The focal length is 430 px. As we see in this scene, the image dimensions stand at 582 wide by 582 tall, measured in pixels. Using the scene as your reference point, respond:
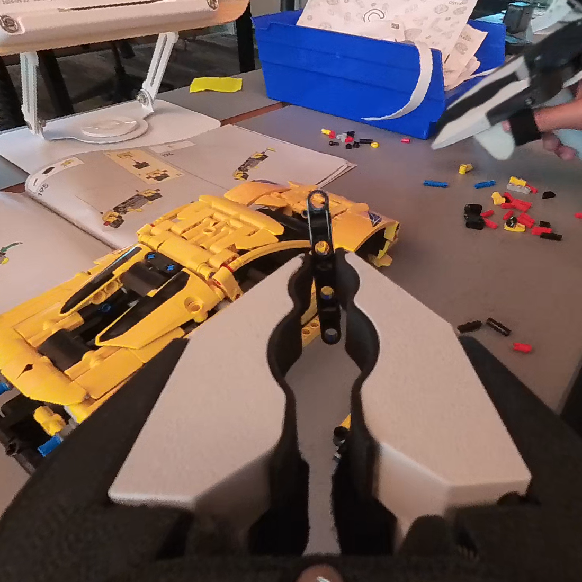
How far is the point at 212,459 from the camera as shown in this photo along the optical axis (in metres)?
0.070

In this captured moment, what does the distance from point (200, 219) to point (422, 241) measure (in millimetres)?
190

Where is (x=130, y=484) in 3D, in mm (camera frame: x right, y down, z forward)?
(-24, 30, 68)

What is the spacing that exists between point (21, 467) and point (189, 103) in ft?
1.805

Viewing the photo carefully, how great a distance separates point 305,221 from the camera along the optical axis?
1.032 ft

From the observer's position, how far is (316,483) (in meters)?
0.201

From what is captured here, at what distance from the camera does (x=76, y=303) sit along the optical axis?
8.68 inches

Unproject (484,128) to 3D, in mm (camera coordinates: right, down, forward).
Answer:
(183, -152, 384)

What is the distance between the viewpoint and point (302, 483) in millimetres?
200

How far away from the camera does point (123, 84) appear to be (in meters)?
2.403

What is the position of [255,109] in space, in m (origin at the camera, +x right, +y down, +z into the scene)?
(-0.045, -0.255, 0.610)

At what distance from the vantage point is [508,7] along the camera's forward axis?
1062 millimetres

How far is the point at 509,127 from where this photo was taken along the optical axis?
38.2cm

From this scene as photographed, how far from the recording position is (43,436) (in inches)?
8.61
